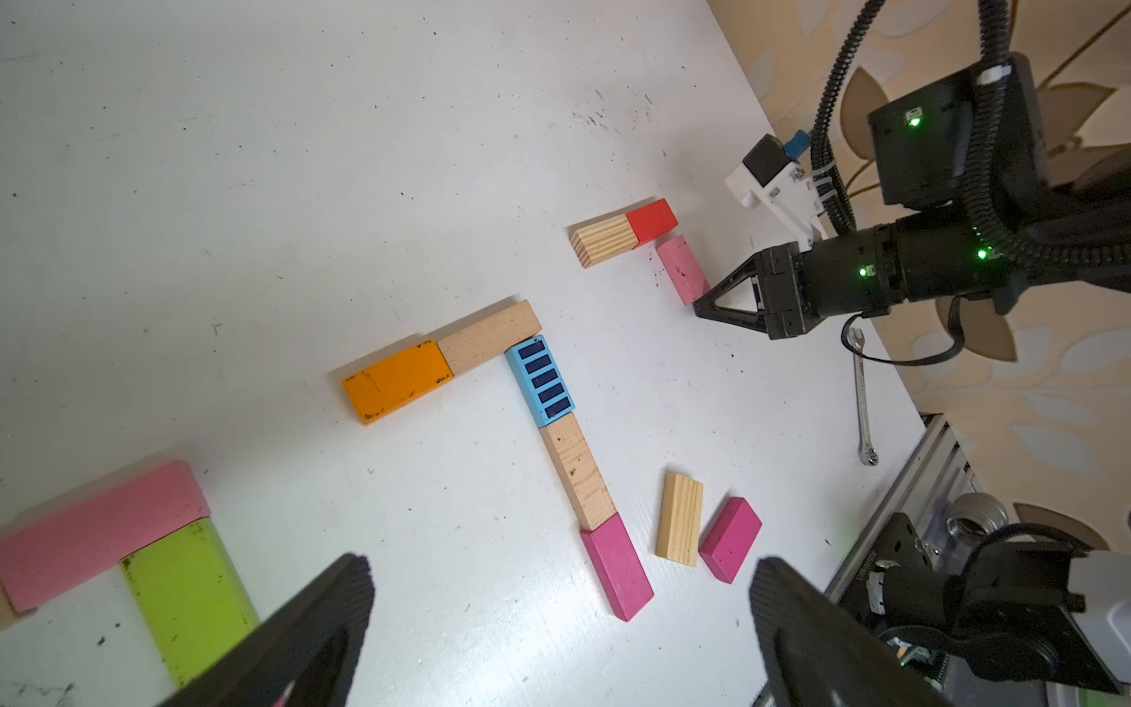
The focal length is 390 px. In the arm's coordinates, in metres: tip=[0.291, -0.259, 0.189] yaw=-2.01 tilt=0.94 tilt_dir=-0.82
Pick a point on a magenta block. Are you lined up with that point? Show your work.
Magenta block: pixel (736, 528)
Going straight down, the gripper lands at: (436, 541)
Gap right in the picture ≈ 0.236 m
Gap up in the picture ≈ 0.005 m
Picture right, in the arm's axes = (cos(yaw), sin(yaw)) = (cos(-2.01), sin(-2.01)) = (-0.425, -0.905)
Picture up, in the arm's axes = (-sin(yaw), cos(yaw)) = (0.905, -0.425)
Move = gap right · picture right + gap up · picture up = 0.236 · (-0.425, -0.905) + 0.005 · (0.905, -0.425) = (-0.096, -0.216) m
Goal = tip + move = (0.291, -0.259) + (-0.096, -0.216) = (0.195, -0.475) m
Length of the move = √((-0.096)² + (-0.216)²) = 0.236 m
Lined up (within 0.02 m)? 0.236 ≥ 0.02, so no
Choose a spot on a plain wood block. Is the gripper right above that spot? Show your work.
Plain wood block: pixel (681, 514)
Going straight down, the gripper lands at: (436, 541)
Gap right in the picture ≈ 0.185 m
Gap up in the picture ≈ 0.015 m
Picture right, in the arm's axes = (cos(yaw), sin(yaw)) = (cos(-2.01), sin(-2.01)) = (-0.425, -0.905)
Picture up, in the arm's axes = (-sin(yaw), cos(yaw)) = (0.905, -0.425)
Move = gap right · picture right + gap up · picture up = 0.185 · (-0.425, -0.905) + 0.015 · (0.905, -0.425) = (-0.065, -0.174) m
Goal = tip + move = (0.291, -0.259) + (-0.065, -0.174) = (0.226, -0.433) m
Length of the move = √((-0.065)² + (-0.174)²) = 0.186 m
Lined up (within 0.02 m)? 0.186 ≥ 0.02, so no
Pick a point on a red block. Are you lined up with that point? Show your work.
Red block: pixel (654, 219)
Going straight down, the gripper lands at: (436, 541)
Gap right in the picture ≈ 0.168 m
Gap up in the picture ≈ 0.263 m
Picture right, in the arm's axes = (cos(yaw), sin(yaw)) = (cos(-2.01), sin(-2.01)) = (-0.425, -0.905)
Picture up, in the arm's axes = (-sin(yaw), cos(yaw)) = (0.905, -0.425)
Move = gap right · picture right + gap up · picture up = 0.168 · (-0.425, -0.905) + 0.263 · (0.905, -0.425) = (0.167, -0.264) m
Goal = tip + move = (0.291, -0.259) + (0.167, -0.264) = (0.458, -0.523) m
Length of the move = √(0.167² + (-0.264)²) = 0.312 m
Lined up (within 0.02 m)? 0.312 ≥ 0.02, so no
